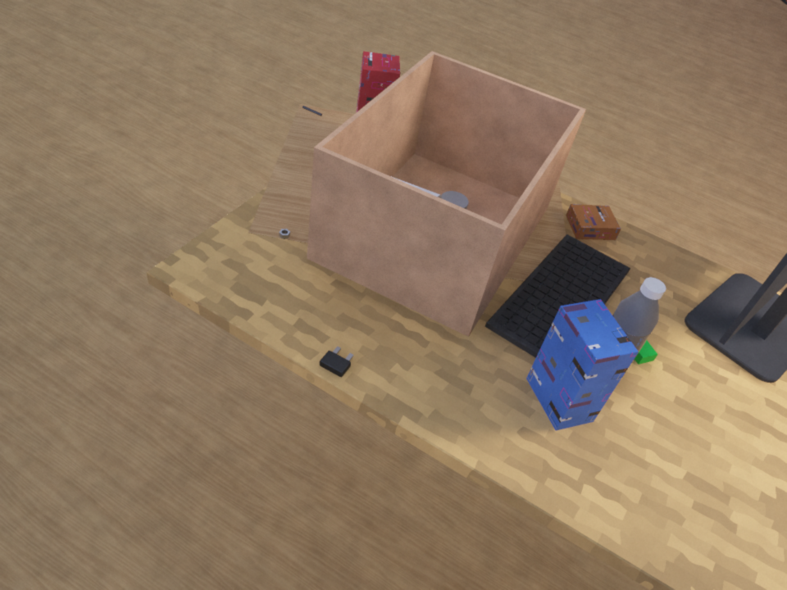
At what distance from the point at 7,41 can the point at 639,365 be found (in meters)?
2.832

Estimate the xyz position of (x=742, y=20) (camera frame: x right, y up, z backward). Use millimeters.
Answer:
(2152, 1692, -4089)

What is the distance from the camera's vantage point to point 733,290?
1.194 m

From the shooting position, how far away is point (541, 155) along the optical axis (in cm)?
123.1

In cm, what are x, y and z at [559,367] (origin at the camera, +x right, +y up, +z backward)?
(22.7, -9.9, -90.5)

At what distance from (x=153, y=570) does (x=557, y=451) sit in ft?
3.043

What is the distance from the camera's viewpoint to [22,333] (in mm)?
1734

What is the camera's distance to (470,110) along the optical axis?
4.081ft

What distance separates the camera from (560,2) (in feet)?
12.727

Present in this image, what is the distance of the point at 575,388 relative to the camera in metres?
0.876

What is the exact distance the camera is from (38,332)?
5.724 ft

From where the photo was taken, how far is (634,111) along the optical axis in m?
3.066

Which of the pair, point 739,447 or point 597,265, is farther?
point 597,265

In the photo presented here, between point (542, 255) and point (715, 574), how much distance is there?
0.580 meters

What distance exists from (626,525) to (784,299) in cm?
48.4

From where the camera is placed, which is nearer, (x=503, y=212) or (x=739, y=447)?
(x=739, y=447)

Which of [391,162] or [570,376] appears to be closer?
[570,376]
